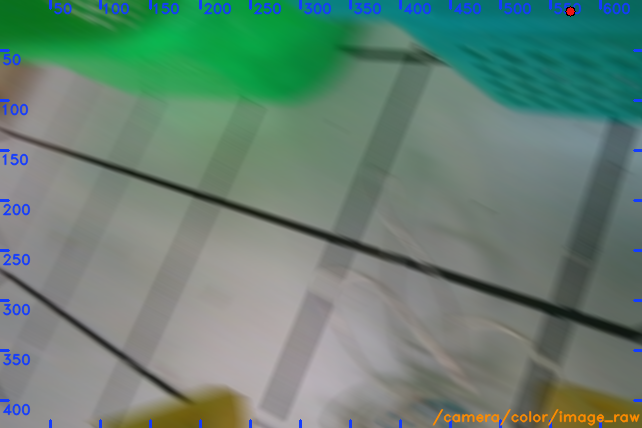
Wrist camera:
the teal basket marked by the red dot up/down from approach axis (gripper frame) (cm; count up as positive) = 7
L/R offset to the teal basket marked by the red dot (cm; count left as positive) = -3
